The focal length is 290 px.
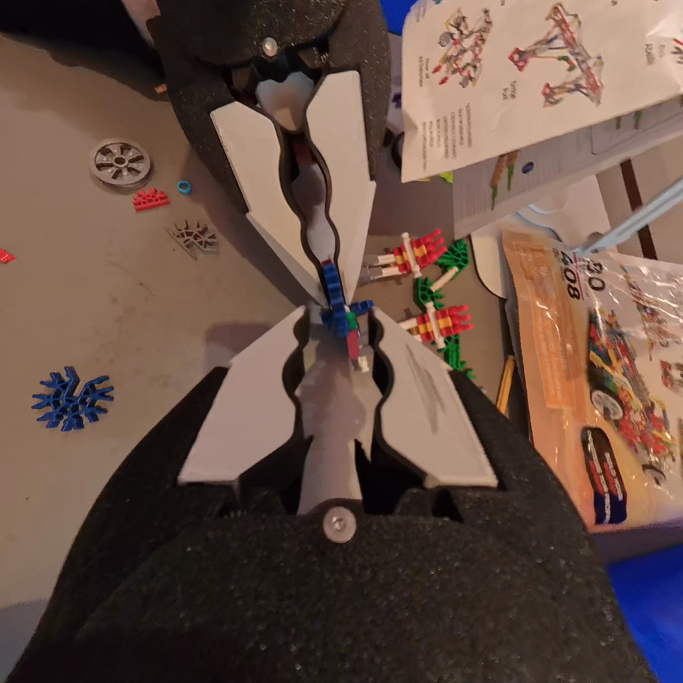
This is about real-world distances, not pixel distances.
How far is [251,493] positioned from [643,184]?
1.657 feet

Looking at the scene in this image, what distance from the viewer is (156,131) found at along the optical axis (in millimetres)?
220

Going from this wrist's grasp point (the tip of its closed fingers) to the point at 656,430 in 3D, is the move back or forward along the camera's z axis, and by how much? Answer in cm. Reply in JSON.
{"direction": "forward", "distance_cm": 9.7}

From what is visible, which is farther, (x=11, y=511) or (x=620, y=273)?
(x=620, y=273)

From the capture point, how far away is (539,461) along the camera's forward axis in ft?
0.219

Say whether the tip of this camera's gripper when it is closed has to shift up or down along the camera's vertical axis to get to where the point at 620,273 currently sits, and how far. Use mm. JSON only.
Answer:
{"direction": "up", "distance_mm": 53}

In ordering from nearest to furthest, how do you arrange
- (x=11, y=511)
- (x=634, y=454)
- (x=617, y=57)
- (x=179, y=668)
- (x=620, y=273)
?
(x=179, y=668) < (x=617, y=57) < (x=11, y=511) < (x=634, y=454) < (x=620, y=273)

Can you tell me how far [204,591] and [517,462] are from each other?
6.6cm

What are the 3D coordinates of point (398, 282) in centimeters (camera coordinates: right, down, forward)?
(4.7, -4.9, 23.8)

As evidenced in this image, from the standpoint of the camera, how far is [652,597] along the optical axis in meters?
0.178

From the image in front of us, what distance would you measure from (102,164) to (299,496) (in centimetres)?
26.9

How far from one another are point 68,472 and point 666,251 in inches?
22.24

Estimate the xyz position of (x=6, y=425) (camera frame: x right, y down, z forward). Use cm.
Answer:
(-19.1, 4.8, 16.4)

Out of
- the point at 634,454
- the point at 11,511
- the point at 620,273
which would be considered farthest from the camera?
the point at 620,273

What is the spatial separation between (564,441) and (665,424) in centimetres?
13.0

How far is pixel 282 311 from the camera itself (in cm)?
21.3

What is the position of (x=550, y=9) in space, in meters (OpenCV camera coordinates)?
(0.099, -0.157, 0.135)

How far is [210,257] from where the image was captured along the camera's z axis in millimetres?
209

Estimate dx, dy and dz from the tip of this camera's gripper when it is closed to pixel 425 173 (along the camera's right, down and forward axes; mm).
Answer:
(45, -75, 1)

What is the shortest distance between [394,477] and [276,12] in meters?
0.166

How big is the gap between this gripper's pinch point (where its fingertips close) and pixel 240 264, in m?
0.106

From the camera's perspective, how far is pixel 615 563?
22.0 centimetres

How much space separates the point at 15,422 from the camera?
165 mm

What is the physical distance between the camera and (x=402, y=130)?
0.273 m

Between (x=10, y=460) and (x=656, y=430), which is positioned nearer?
(x=10, y=460)

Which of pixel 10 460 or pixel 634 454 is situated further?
pixel 634 454

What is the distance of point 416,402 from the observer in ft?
0.271
